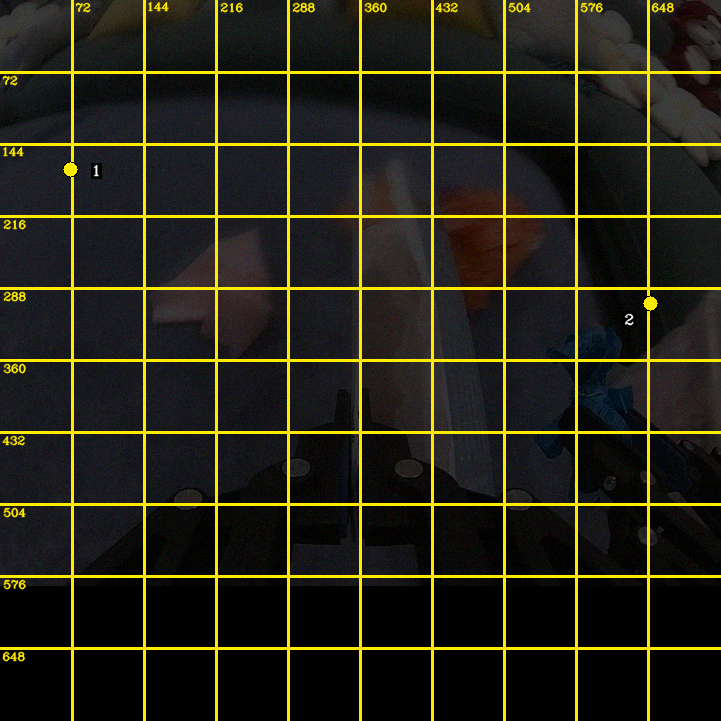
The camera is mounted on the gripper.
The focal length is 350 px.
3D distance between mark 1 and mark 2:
96.2 centimeters
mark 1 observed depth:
28.0 centimeters
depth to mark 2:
52.7 centimeters
